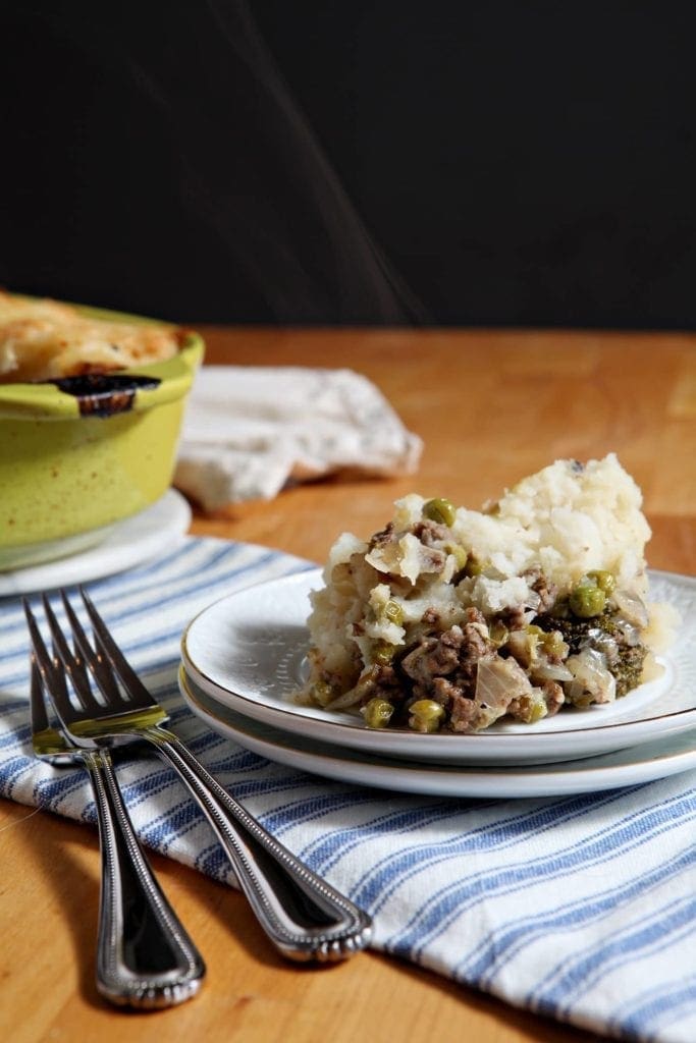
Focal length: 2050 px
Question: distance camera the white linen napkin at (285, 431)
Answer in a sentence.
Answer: In this image, the depth of the white linen napkin at (285, 431) is roughly 1131 millimeters.

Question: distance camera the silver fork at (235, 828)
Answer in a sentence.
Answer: In this image, the depth of the silver fork at (235, 828) is roughly 609 millimeters.

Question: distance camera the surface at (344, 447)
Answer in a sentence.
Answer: In this image, the depth of the surface at (344, 447) is roughly 1119 millimeters.

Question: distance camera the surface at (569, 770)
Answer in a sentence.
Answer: In this image, the depth of the surface at (569, 770) is roughly 615 millimeters.

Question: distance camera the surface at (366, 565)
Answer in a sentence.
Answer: In this image, the depth of the surface at (366, 565) is roughly 668 millimeters.

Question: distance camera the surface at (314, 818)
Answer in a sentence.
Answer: In this image, the depth of the surface at (314, 818) is roughly 635 millimeters.

